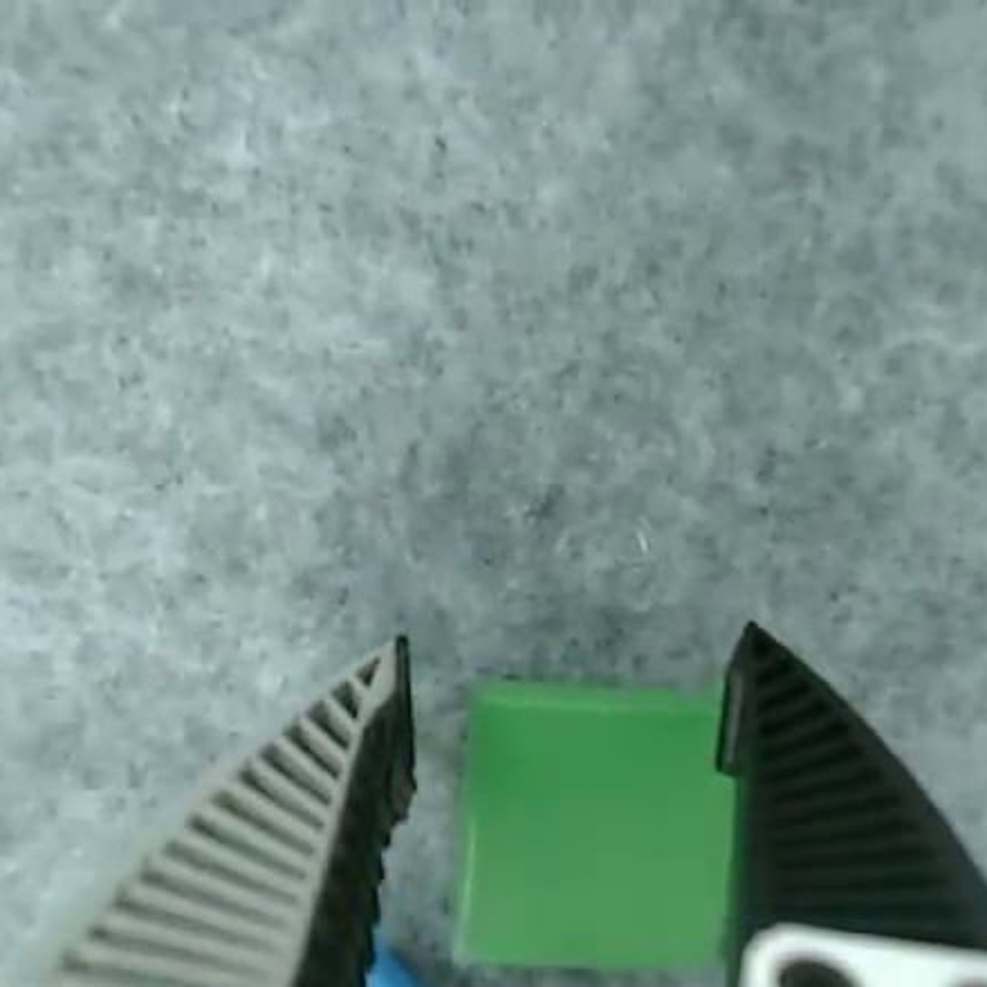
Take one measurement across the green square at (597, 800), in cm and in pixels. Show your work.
True size ~ 3.7 cm
Endpoints: (589, 968), (603, 690)
Size in pixels = sqrt((603 - 589)**2 + (968 - 690)**2) = 278 px
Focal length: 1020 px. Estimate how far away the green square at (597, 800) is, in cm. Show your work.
Distance from the camera = focal length * true size / size in pixels = 1020 * 3.7 / 278 = 13.6 cm
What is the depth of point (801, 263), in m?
0.137
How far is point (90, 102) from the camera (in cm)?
12.1
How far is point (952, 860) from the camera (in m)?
0.091
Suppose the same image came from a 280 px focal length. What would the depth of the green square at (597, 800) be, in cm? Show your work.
Distance from the camera = focal length * true size / size in pixels = 280 * 3.7 / 278 = 3.7 cm
